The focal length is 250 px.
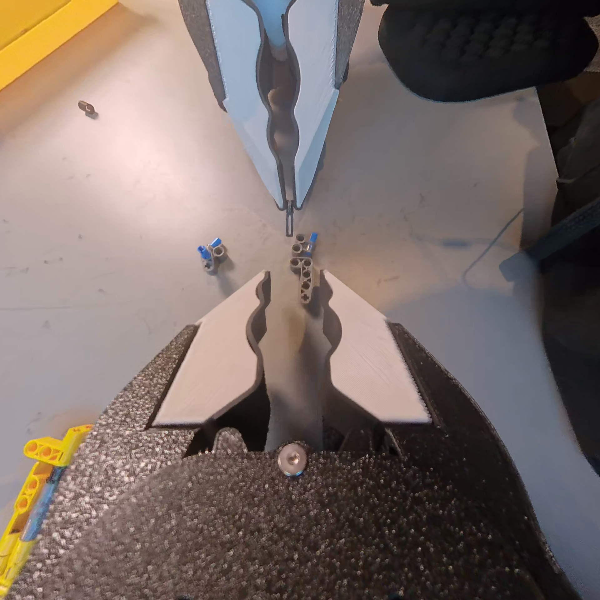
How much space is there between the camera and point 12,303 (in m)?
0.166

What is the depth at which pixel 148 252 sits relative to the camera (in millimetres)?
177

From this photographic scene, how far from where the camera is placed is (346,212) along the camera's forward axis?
0.186m

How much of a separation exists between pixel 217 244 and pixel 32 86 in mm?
239

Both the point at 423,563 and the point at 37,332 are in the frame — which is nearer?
the point at 423,563

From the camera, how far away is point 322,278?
130 mm

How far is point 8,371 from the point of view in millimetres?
154

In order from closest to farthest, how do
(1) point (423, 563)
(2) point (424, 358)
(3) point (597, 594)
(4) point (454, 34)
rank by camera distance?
(1) point (423, 563) → (2) point (424, 358) → (3) point (597, 594) → (4) point (454, 34)

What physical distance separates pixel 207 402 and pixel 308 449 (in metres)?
0.099

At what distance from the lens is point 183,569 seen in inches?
1.53

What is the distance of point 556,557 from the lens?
0.127 meters

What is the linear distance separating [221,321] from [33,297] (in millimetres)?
164

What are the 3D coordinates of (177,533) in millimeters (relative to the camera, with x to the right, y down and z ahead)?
(-21, 39, 42)

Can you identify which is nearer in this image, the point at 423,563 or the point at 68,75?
the point at 423,563

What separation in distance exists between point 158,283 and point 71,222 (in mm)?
85

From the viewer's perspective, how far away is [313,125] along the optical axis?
0.140 m

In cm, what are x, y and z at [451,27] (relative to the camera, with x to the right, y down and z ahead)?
(12.7, -22.9, 21.2)

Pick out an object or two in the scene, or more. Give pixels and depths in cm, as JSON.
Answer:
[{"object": "grey L-shaped beam", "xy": [304, 276], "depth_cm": 17.0}, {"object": "blue pin", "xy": [311, 242], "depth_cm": 17.4}, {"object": "black pin", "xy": [289, 222], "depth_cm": 17.4}]
